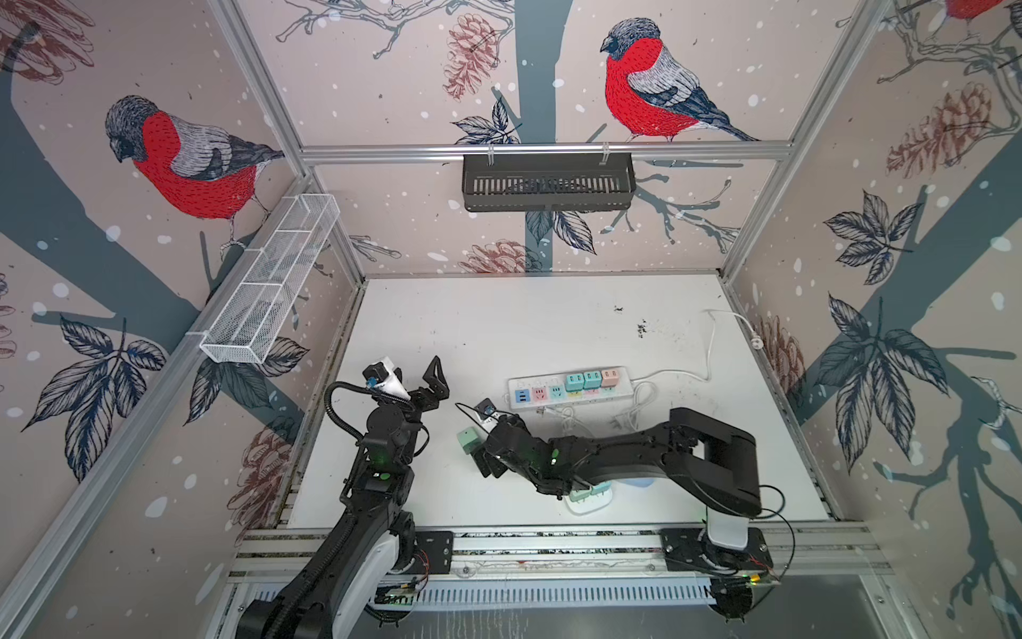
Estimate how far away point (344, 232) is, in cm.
114.4
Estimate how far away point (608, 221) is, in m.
1.141
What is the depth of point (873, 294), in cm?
71.5
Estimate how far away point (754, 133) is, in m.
0.930
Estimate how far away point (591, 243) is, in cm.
120.6
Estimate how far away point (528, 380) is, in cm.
96.2
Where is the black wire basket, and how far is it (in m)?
(492, 183), 0.956 m
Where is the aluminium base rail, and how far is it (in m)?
(513, 549), 0.765 m
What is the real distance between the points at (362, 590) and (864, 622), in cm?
86.5
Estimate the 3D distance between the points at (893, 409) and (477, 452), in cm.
75.8
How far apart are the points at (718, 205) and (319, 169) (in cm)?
108.2
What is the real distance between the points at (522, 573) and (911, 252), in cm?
87.9
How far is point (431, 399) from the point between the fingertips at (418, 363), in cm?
10.7
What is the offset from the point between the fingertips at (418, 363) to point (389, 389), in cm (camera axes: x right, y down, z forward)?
-2.3, 3.1, -10.7
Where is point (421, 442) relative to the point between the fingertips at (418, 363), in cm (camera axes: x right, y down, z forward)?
2.6, 14.1, -6.8
